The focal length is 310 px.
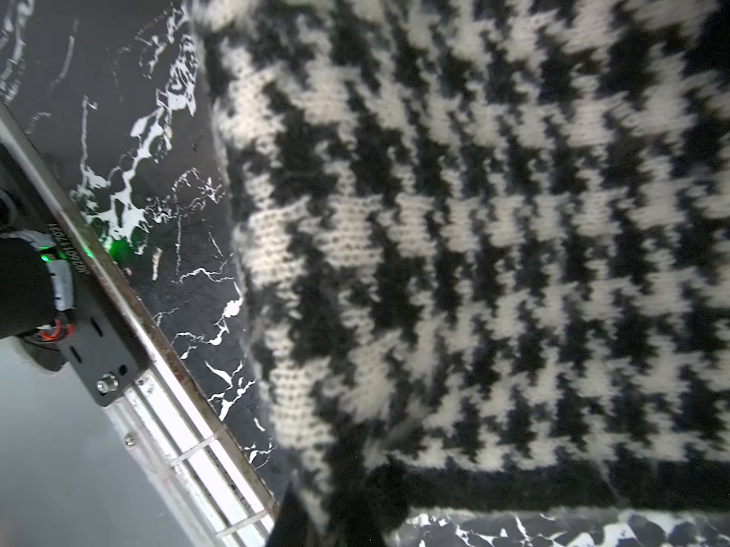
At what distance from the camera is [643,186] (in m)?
0.105

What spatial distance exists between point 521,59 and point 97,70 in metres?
0.228

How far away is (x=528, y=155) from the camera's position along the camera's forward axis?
102 mm

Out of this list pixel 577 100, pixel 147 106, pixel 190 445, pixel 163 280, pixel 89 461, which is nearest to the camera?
pixel 577 100

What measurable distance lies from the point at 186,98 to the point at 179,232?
7.1 cm

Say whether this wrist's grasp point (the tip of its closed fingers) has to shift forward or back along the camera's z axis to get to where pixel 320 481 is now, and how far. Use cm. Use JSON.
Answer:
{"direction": "back", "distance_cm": 3.8}

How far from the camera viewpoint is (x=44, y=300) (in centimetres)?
18.1

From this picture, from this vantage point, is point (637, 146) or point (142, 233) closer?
point (637, 146)

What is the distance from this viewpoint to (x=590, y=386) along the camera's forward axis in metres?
0.108

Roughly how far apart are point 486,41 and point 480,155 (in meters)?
0.030

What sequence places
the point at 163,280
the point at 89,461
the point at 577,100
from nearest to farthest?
the point at 577,100
the point at 163,280
the point at 89,461

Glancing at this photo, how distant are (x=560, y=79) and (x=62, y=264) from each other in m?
0.287

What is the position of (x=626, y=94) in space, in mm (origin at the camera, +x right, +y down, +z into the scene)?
(76, -49, 100)

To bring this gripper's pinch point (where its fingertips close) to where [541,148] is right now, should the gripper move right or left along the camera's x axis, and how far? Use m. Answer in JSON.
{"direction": "right", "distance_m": 0.064}

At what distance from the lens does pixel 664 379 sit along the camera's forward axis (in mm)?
107

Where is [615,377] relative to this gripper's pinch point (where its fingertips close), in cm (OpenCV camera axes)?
(9.1, -2.0, 1.5)

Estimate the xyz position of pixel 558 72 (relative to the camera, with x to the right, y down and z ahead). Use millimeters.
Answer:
(56, -55, 98)

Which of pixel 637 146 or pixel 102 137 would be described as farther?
pixel 102 137

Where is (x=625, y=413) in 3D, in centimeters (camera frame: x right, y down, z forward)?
(8.1, 4.2, 10.7)

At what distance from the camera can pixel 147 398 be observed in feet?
0.696

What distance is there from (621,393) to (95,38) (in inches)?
11.79

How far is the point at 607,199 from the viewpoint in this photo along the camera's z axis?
0.348ft

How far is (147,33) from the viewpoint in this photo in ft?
0.517

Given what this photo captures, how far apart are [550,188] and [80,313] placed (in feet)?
0.919

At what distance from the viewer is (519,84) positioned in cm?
9.7

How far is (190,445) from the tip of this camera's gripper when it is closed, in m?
0.179

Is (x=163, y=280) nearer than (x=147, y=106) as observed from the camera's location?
No
